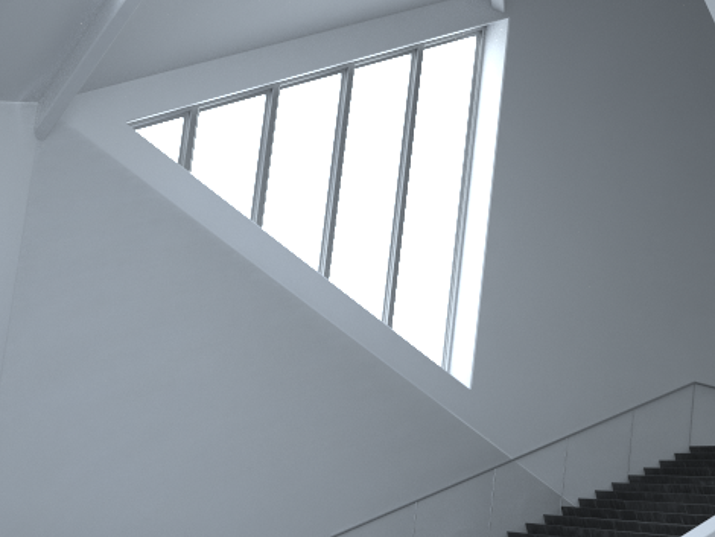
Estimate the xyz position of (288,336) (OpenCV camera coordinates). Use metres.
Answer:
(-0.94, 0.93, 18.37)

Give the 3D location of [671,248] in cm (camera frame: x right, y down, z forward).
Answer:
(530, -32, 2371)

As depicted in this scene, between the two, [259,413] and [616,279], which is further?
[616,279]

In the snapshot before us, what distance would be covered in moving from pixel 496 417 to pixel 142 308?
643cm

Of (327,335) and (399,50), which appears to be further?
(399,50)

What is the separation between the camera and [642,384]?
2299 centimetres

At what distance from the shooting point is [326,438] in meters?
18.7

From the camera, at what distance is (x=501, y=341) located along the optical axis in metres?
21.0

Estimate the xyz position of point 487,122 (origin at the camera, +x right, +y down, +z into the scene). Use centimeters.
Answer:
(200, -226, 2146)

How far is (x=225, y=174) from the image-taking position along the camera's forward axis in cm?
1866

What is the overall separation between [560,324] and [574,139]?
3.03 m

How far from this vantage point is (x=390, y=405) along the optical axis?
1944 centimetres

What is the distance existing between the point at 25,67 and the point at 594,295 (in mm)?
10951

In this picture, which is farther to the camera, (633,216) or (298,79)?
(633,216)

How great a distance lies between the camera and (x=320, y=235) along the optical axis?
64.4ft

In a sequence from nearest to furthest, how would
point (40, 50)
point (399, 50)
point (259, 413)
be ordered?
point (40, 50), point (259, 413), point (399, 50)

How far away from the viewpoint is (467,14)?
21.0 meters

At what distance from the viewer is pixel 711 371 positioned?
79.3 feet

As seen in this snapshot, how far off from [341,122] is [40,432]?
6.78 metres

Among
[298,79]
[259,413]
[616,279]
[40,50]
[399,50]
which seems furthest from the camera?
[616,279]

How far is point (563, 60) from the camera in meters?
22.3

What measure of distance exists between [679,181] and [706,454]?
15.5ft

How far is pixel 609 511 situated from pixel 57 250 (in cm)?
927
